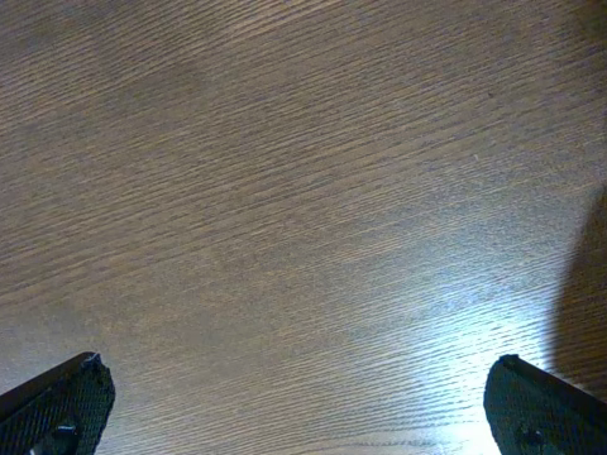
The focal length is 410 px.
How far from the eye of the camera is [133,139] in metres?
0.237

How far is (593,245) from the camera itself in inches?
9.52

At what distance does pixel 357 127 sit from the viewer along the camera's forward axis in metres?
0.233

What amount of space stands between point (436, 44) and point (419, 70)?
1.6 cm

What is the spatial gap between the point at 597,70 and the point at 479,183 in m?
0.086

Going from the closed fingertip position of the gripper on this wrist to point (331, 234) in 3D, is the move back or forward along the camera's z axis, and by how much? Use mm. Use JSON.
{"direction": "forward", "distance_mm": 149}

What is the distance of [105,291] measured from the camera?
25.4 centimetres

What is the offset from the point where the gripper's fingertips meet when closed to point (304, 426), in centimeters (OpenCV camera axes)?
(0.2, 9.5, 17.2)

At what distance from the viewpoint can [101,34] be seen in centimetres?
22.8

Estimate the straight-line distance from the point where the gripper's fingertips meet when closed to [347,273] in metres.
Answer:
0.156

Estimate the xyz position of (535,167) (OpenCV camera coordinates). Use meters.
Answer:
(0.132, -0.034, 0.234)

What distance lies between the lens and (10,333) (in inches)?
10.27

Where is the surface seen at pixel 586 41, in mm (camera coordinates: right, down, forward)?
(153, -101, 222)

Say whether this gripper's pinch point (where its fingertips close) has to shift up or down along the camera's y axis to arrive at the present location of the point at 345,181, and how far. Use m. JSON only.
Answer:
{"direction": "up", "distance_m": 0.061}

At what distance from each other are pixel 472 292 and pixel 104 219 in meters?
0.227

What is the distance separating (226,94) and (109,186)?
89mm

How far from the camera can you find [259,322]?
25.5 cm

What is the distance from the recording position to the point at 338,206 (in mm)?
241

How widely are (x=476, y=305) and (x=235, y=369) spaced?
15.4cm

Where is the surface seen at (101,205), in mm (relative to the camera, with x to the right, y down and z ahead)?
(-121, -13, 244)

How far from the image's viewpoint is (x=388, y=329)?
0.254 meters

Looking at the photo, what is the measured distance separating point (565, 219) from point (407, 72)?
125 millimetres
